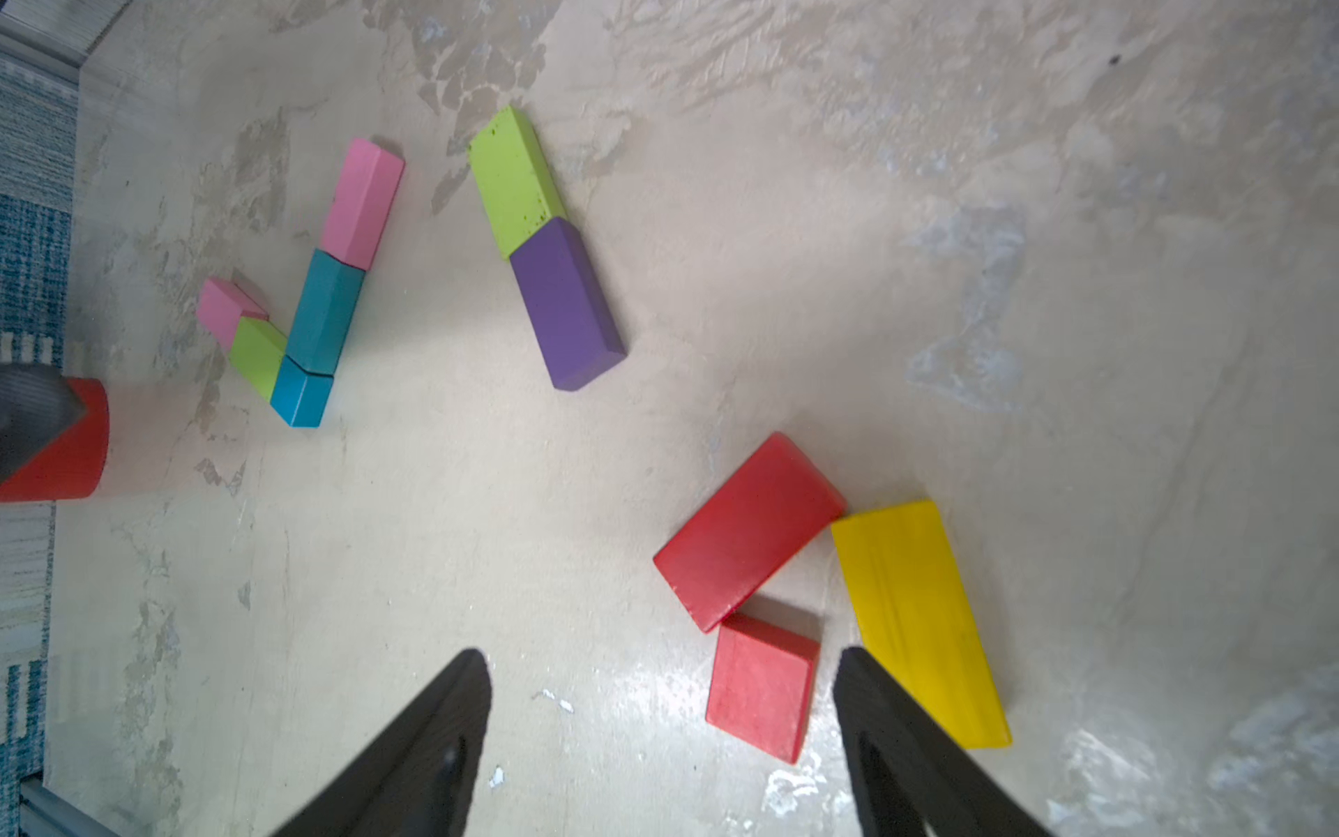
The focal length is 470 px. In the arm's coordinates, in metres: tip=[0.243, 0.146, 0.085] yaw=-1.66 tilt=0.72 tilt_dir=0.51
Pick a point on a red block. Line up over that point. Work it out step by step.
Red block: at (774, 503)
Going straight down, the gripper lands at: (760, 596)
Gap right in the picture ~ 0.008 m
Gap up in the picture ~ 0.031 m
Picture right, in the arm's axes = (cos(yaw), sin(yaw)) = (cos(-1.66), sin(-1.66)) = (-0.089, -0.996)
Picture up, in the arm's axes = (-sin(yaw), cos(yaw)) = (0.996, -0.089)
Move = gap right * picture right + gap up * picture up = 0.008 * (-0.089, -0.996) + 0.031 * (0.996, -0.089) = (0.030, -0.011) m
Target = tip + move = (0.243, 0.146) + (0.030, -0.011) = (0.273, 0.135) m
Distance to move = sqrt(0.030**2 + (-0.011)**2) = 0.032 m
Already lined up (within 0.02 m)? 0.032 >= 0.02, so no
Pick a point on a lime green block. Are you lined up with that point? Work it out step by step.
Lime green block: at (513, 178)
Going straight down, the gripper lands at: (760, 596)
Gap right in the picture ~ -0.101 m
Gap up in the picture ~ 0.158 m
Picture right, in the arm's axes = (cos(yaw), sin(yaw)) = (cos(-1.66), sin(-1.66)) = (-0.089, -0.996)
Picture up, in the arm's axes = (-sin(yaw), cos(yaw)) = (0.996, -0.089)
Move = gap right * picture right + gap up * picture up = -0.101 * (-0.089, -0.996) + 0.158 * (0.996, -0.089) = (0.166, 0.087) m
Target = tip + move = (0.243, 0.146) + (0.166, 0.087) = (0.409, 0.233) m
Distance to move = sqrt(0.166**2 + 0.087**2) = 0.187 m
Lined up (within 0.02 m)? 0.187 >= 0.02, so no
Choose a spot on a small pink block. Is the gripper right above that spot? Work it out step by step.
Small pink block: at (369, 178)
Going straight down, the gripper lands at: (760, 596)
Gap right in the picture ~ -0.204 m
Gap up in the picture ~ 0.184 m
Picture right, in the arm's axes = (cos(yaw), sin(yaw)) = (cos(-1.66), sin(-1.66)) = (-0.089, -0.996)
Picture up, in the arm's axes = (-sin(yaw), cos(yaw)) = (0.996, -0.089)
Move = gap right * picture right + gap up * picture up = -0.204 * (-0.089, -0.996) + 0.184 * (0.996, -0.089) = (0.201, 0.187) m
Target = tip + move = (0.243, 0.146) + (0.201, 0.187) = (0.444, 0.333) m
Distance to move = sqrt(0.201**2 + 0.187**2) = 0.275 m
Lined up (within 0.02 m)? 0.275 >= 0.02, so no
